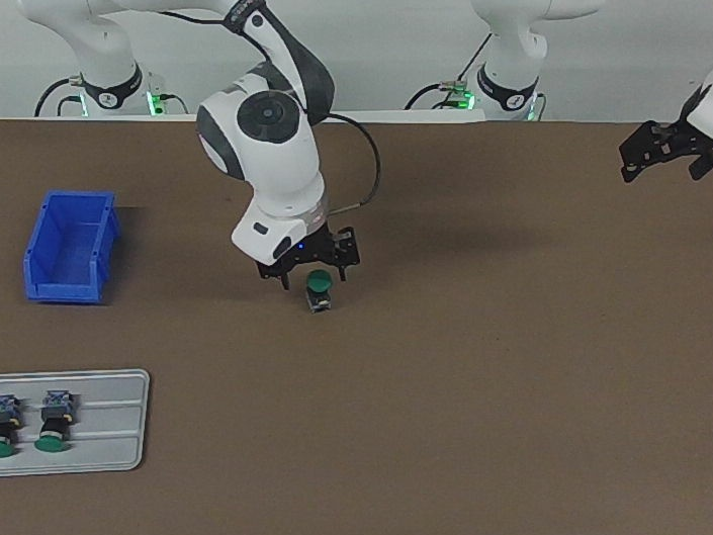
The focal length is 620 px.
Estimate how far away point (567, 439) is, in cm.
87.9
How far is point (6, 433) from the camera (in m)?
0.853
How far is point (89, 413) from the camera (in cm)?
88.7
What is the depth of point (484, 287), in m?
1.025
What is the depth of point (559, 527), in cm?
80.9
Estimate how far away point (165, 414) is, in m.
0.893
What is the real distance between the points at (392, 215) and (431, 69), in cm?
99.4
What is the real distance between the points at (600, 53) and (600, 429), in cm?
142.0
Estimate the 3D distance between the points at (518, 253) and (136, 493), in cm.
70.6
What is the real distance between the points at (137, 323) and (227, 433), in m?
0.231
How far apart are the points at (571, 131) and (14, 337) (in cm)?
107.7
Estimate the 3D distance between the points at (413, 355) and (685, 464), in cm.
39.7
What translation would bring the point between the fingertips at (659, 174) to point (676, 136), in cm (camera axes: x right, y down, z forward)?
-3.5, -3.4, -9.4
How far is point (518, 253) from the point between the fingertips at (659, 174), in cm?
29.1
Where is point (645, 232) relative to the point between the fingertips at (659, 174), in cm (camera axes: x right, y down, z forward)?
13.8, 7.0, 28.7
